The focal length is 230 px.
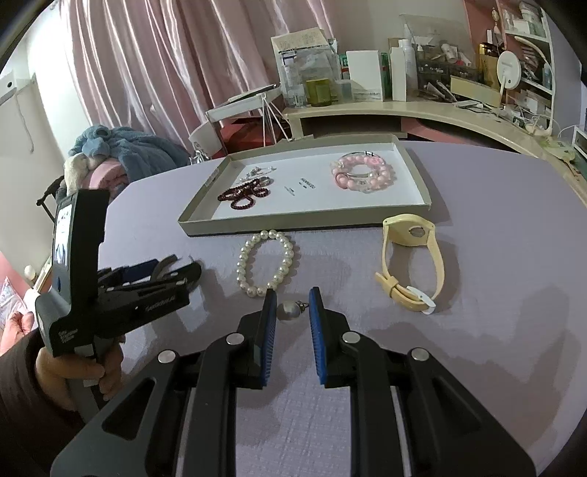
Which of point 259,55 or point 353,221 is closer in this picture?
point 353,221

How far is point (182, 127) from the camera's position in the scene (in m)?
1.024

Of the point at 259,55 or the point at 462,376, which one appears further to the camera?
the point at 259,55

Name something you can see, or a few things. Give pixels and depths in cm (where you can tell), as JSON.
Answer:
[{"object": "dark red bead string", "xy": [244, 195]}, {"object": "cream watch", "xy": [411, 257], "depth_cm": 18.6}, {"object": "pink bead bracelet", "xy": [363, 176]}, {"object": "small pearl pendant", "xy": [288, 311]}, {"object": "shallow grey tray", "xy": [305, 222], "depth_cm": 23.0}, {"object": "white pearl bracelet", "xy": [266, 262]}]

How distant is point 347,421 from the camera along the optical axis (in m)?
0.108

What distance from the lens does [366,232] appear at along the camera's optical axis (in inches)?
8.63

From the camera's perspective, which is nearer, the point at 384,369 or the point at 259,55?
the point at 384,369

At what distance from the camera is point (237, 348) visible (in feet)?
0.234

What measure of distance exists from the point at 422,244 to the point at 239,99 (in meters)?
0.751

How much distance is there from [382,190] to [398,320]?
165 millimetres

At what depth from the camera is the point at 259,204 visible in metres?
0.295

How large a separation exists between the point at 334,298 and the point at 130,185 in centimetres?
71.1

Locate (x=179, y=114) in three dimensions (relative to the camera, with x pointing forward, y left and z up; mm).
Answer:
(964, 603, 662)

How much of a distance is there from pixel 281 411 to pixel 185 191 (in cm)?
39.4

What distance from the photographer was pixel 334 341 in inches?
3.07

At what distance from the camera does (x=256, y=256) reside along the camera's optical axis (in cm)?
23.1

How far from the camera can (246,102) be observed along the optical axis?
0.598 meters

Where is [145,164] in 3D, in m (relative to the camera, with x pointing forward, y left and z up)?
(0.870, 0.700, 0.350)
